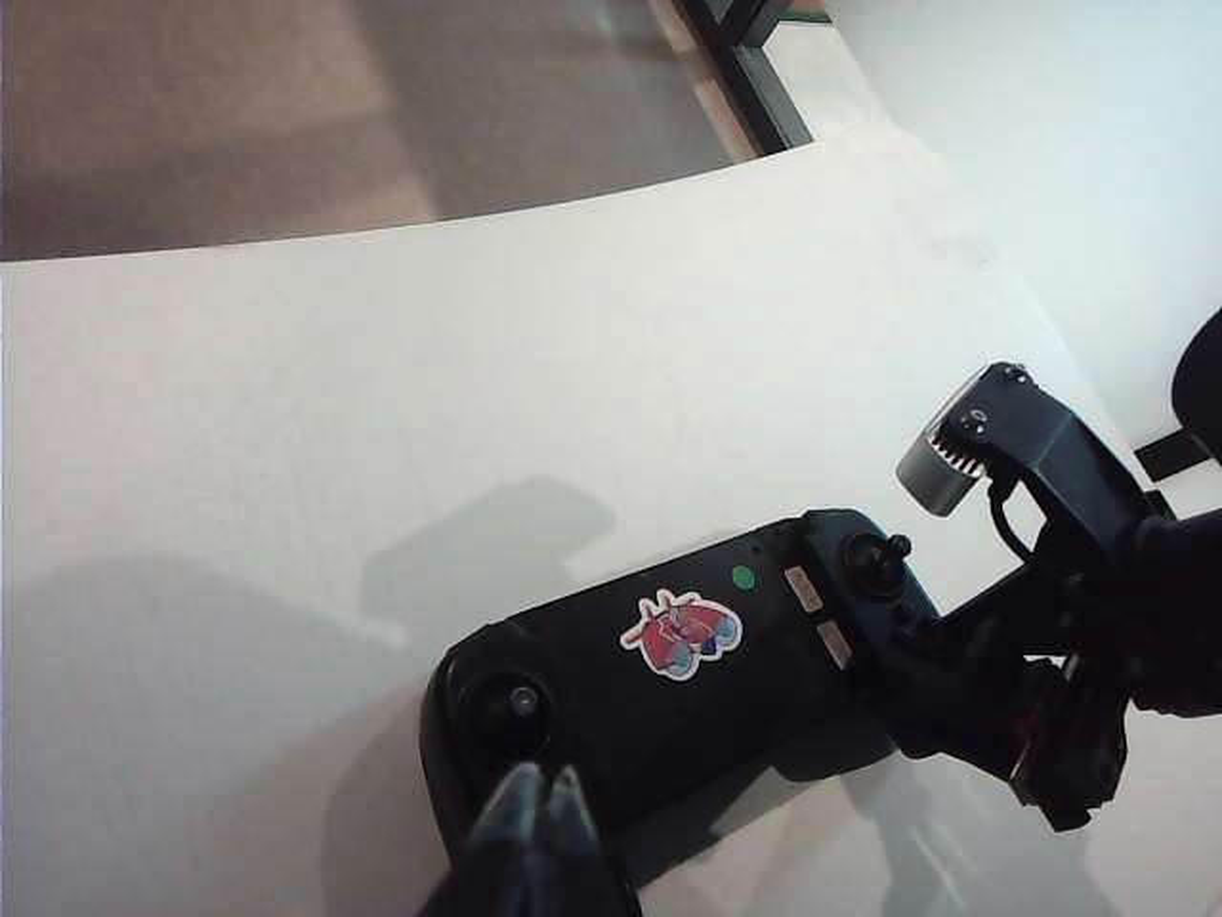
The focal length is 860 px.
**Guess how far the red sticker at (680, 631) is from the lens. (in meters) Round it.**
About 0.33 meters

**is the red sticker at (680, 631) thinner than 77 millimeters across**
Yes

